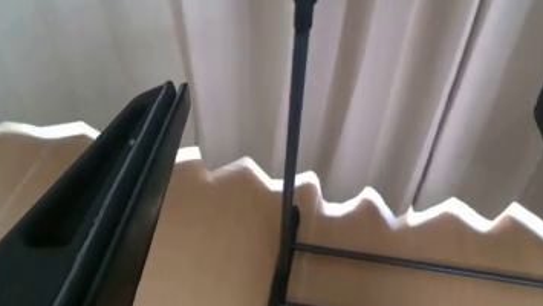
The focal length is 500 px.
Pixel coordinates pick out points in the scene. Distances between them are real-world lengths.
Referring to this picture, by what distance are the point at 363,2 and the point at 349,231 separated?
2.211ft

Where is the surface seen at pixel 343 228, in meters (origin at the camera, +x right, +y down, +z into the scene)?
(0.201, 0.209, 1.392)

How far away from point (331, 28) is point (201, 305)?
2.388 feet

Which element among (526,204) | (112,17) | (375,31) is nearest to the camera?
(375,31)

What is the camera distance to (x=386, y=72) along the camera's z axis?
1.07 metres

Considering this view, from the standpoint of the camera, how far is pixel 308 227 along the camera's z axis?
1395 millimetres

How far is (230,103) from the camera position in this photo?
1.30 meters

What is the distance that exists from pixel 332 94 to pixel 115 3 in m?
0.53

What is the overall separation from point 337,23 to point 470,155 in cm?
52.2

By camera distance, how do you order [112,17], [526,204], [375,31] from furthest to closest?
[526,204]
[112,17]
[375,31]

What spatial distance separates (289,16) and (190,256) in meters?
0.69

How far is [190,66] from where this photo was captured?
1200mm

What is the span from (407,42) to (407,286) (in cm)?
63.7

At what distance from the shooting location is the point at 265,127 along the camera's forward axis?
1325 mm

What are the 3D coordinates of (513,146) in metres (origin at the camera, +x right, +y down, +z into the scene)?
(0.588, -0.016, 1.160)

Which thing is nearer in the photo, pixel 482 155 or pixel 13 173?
pixel 482 155

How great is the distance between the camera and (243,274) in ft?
4.29

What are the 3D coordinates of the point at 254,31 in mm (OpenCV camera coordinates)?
(-37, -273, 1107)

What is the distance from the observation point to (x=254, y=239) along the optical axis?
54.23 inches

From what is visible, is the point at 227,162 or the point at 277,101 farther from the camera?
the point at 227,162

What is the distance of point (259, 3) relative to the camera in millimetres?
1042

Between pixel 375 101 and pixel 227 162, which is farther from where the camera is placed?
pixel 227 162

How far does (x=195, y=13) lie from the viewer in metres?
1.08
